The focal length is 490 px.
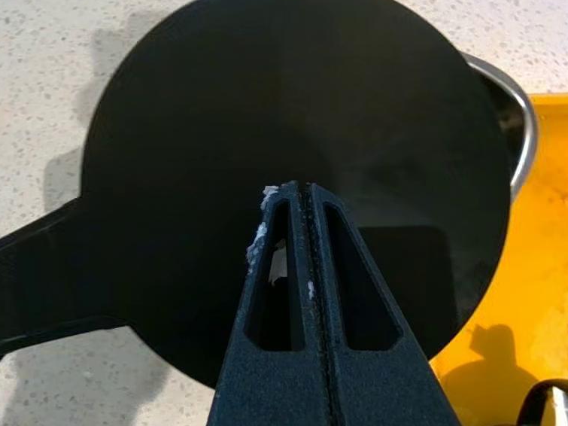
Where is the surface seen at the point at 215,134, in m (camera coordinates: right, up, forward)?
(-0.019, 0.021, 0.129)

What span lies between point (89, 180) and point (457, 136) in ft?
0.327

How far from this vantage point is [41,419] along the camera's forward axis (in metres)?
0.303

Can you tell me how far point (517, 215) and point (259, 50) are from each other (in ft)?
0.840

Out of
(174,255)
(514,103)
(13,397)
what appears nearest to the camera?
(174,255)

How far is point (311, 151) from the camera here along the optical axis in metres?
0.130

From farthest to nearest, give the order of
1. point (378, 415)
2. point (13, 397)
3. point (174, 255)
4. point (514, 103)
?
point (13, 397), point (514, 103), point (174, 255), point (378, 415)

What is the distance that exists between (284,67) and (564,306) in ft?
0.937

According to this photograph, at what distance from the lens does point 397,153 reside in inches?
5.18

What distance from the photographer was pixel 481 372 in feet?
1.042

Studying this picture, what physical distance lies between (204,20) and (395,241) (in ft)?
0.256

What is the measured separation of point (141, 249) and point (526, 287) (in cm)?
27.9

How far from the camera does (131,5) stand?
1.039 feet

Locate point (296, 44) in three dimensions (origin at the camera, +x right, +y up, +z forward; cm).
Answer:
(0.3, 4.5, 13.0)

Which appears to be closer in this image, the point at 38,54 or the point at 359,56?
the point at 359,56

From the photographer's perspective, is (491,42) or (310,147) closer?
(310,147)

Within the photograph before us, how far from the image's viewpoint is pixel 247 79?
0.425ft

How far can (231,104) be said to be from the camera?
0.425 ft

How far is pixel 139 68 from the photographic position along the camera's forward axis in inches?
5.02

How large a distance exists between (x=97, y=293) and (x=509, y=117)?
0.131 metres

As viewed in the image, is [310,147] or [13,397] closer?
[310,147]

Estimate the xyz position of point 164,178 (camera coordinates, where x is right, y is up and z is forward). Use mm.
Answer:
(-32, 9, 129)

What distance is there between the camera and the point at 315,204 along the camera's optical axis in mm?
112
